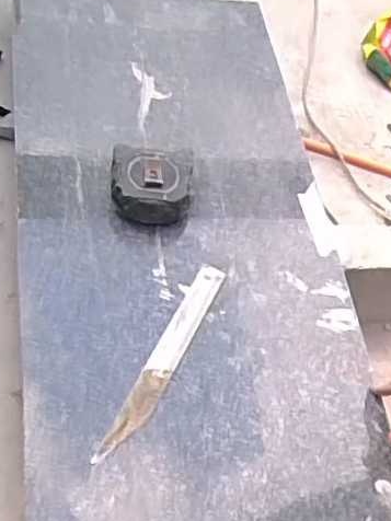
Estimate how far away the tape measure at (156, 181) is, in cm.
68.8
